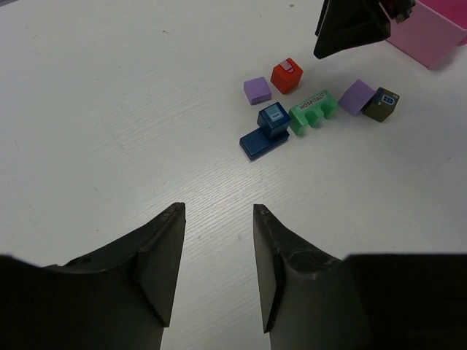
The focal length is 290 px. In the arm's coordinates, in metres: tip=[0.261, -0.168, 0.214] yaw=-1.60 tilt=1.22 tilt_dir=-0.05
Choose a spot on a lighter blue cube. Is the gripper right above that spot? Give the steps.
Lighter blue cube: at (273, 117)
Spot straight below the gripper: (216, 248)
Error right in the picture ≈ 0.067 m
Error up in the picture ≈ 0.150 m
Picture right, in the arm's axes = (cos(yaw), sin(yaw)) = (cos(-1.60), sin(-1.60)) = (-0.029, -1.000)
Picture up, in the arm's axes = (-sin(yaw), cos(yaw)) = (1.000, -0.029)
Move = error right × picture right + error up × picture up = 0.067 × (-0.029, -1.000) + 0.150 × (1.000, -0.029) = (0.148, -0.071) m
New position = tip + move = (0.261, -0.168) + (0.148, -0.071) = (0.409, -0.239) m
Distance to move = √(0.148² + (-0.071)²) = 0.164 m
Lined up (within 0.02 m)? 0.164 ≥ 0.02, so no
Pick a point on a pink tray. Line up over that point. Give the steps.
Pink tray: at (430, 33)
Spot straight below the gripper: (216, 248)
Error right in the picture ≈ 0.287 m
Error up in the picture ≈ 0.280 m
Picture right, in the arm's axes = (cos(yaw), sin(yaw)) = (cos(-1.60), sin(-1.60)) = (-0.029, -1.000)
Picture up, in the arm's axes = (-sin(yaw), cos(yaw)) = (1.000, -0.029)
Move = error right × picture right + error up × picture up = 0.287 × (-0.029, -1.000) + 0.280 × (1.000, -0.029) = (0.272, -0.295) m
New position = tip + move = (0.261, -0.168) + (0.272, -0.295) = (0.533, -0.463) m
Distance to move = √(0.272² + (-0.295)²) = 0.401 m
Lined up before the move (within 0.02 m)? 0.401 ≥ 0.02, so no
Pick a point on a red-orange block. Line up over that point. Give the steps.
Red-orange block: at (286, 75)
Spot straight below the gripper: (216, 248)
Error right in the picture ≈ 0.091 m
Error up in the picture ≈ 0.223 m
Picture right, in the arm's axes = (cos(yaw), sin(yaw)) = (cos(-1.60), sin(-1.60)) = (-0.029, -1.000)
Picture up, in the arm's axes = (-sin(yaw), cos(yaw)) = (1.000, -0.029)
Move = error right × picture right + error up × picture up = 0.091 × (-0.029, -1.000) + 0.223 × (1.000, -0.029) = (0.220, -0.097) m
New position = tip + move = (0.261, -0.168) + (0.220, -0.097) = (0.481, -0.265) m
Distance to move = √(0.220² + (-0.097)²) = 0.240 m
Lined up before the move (within 0.02 m)? 0.240 ≥ 0.02, so no
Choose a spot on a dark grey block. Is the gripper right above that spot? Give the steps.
Dark grey block: at (382, 103)
Spot straight below the gripper: (216, 248)
Error right in the picture ≈ 0.214 m
Error up in the picture ≈ 0.180 m
Picture right, in the arm's axes = (cos(yaw), sin(yaw)) = (cos(-1.60), sin(-1.60)) = (-0.029, -1.000)
Picture up, in the arm's axes = (-sin(yaw), cos(yaw)) = (1.000, -0.029)
Move = error right × picture right + error up × picture up = 0.214 × (-0.029, -1.000) + 0.180 × (1.000, -0.029) = (0.174, -0.219) m
New position = tip + move = (0.261, -0.168) + (0.174, -0.219) = (0.435, -0.387) m
Distance to move = √(0.174² + (-0.219)²) = 0.280 m
Lined up (within 0.02 m)? 0.280 ≥ 0.02, so no
